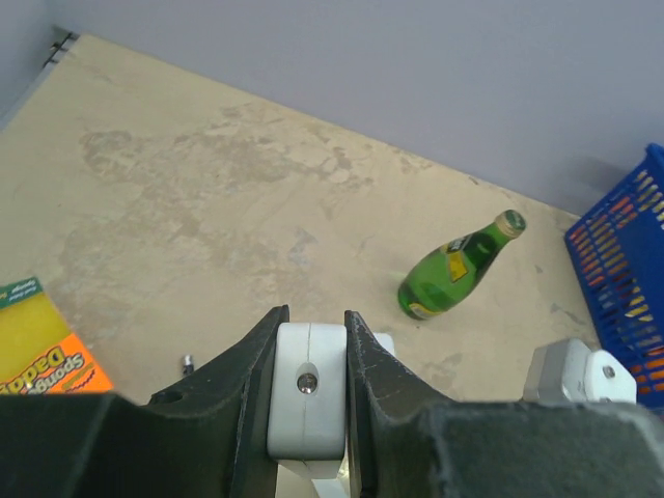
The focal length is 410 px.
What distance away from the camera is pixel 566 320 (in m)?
0.640

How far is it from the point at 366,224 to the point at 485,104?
0.279 m

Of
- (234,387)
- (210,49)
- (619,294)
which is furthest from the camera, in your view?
(619,294)

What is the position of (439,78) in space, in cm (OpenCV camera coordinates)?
(15.1, -26.0, 60.1)

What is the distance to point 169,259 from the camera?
1.417 feet

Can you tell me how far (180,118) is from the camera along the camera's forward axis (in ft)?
1.788

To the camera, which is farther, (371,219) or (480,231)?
(371,219)

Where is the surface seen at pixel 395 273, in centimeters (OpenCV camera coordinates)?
(7.7, 2.9, 54.9)

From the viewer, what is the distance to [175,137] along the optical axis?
525 millimetres

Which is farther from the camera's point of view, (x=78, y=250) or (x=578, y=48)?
(x=578, y=48)

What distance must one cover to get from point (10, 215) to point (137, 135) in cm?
17.1

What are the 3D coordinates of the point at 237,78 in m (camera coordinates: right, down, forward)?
(-0.155, -0.265, 0.612)

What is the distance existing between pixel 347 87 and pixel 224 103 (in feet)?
0.610

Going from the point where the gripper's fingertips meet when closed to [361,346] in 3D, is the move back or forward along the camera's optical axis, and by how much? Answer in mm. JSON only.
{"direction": "back", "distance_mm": 43}

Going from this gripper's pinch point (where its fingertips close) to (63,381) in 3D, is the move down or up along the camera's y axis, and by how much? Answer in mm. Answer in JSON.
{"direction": "down", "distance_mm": 71}

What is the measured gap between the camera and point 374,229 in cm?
57.7

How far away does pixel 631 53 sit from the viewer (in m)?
0.559

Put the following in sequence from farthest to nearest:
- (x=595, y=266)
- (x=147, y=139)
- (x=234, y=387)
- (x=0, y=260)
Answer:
(x=595, y=266) > (x=147, y=139) > (x=0, y=260) > (x=234, y=387)

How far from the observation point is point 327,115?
663mm

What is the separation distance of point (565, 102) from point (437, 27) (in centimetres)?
24.6

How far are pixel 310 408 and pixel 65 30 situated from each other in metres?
0.685

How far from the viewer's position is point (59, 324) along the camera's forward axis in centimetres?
31.6

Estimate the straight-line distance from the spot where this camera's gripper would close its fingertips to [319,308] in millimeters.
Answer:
328

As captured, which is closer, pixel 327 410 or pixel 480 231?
pixel 327 410

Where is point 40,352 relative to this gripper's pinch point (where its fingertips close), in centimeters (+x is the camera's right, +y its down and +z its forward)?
(-21.6, 5.1, 15.2)

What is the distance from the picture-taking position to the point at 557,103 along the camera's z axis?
0.626m

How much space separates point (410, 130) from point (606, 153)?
35.2 centimetres
